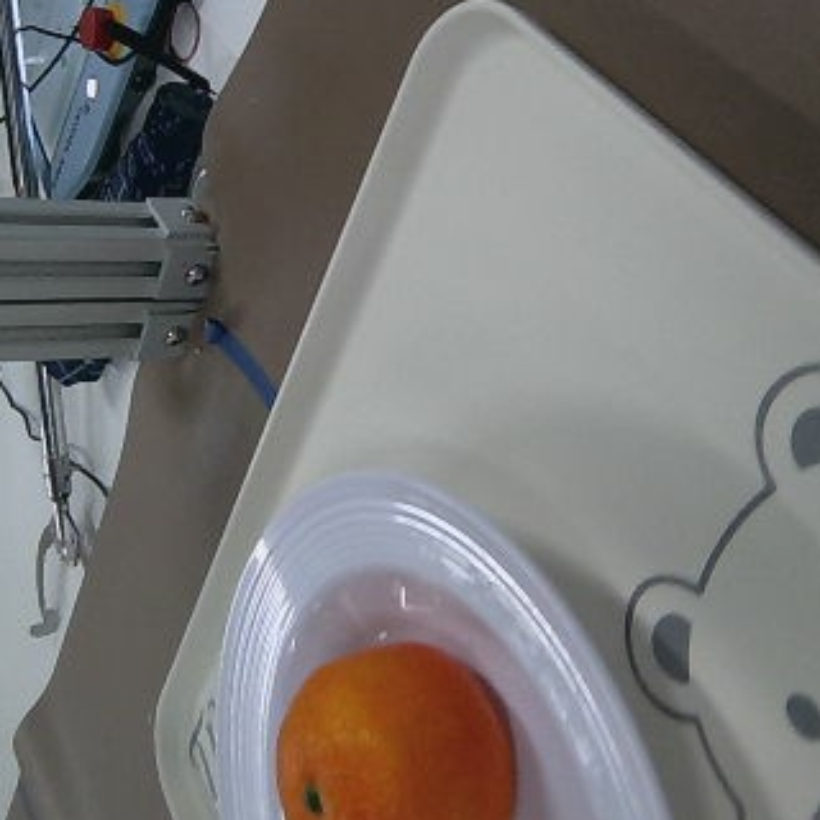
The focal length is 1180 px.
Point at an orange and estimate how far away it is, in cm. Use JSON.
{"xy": [393, 736], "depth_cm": 32.4}
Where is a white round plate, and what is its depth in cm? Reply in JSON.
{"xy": [372, 557], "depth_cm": 37.1}
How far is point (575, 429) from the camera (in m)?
0.328
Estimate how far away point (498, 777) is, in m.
0.332
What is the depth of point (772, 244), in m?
0.274
